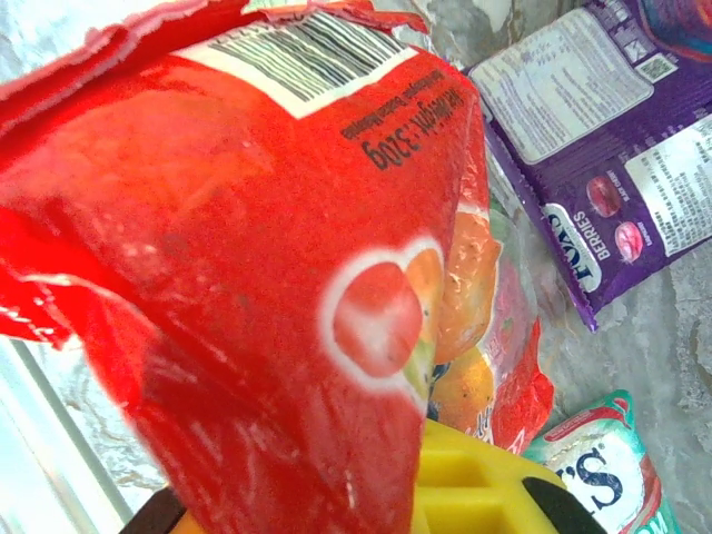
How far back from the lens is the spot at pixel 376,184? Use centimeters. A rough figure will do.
7
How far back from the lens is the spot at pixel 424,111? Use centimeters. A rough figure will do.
9
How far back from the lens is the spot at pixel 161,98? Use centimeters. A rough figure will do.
6
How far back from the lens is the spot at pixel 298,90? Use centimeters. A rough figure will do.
7
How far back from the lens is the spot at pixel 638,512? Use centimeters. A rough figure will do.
17
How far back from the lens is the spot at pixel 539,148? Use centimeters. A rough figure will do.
20
